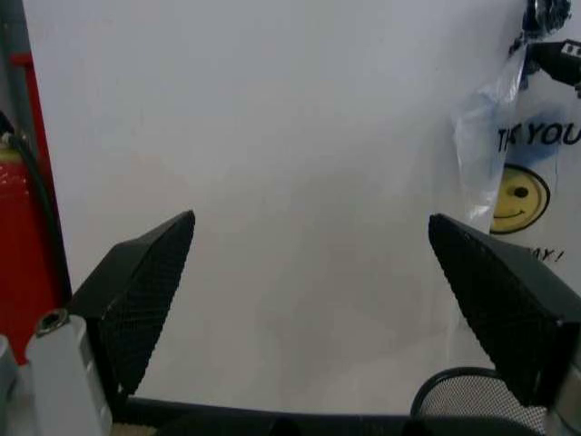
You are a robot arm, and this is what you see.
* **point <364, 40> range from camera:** 17.7 in
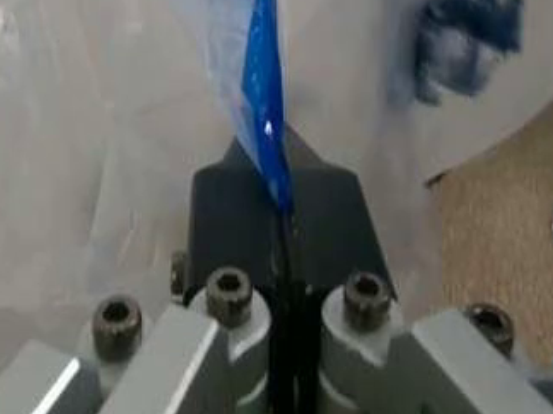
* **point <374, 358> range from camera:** 3.5 in
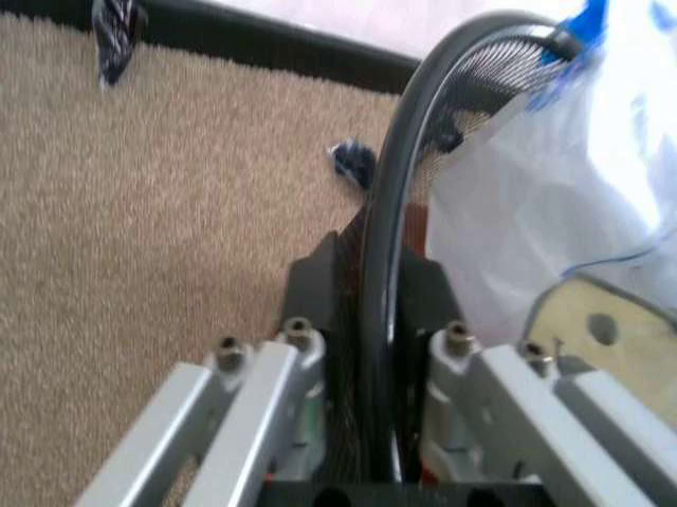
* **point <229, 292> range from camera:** 12.4 in
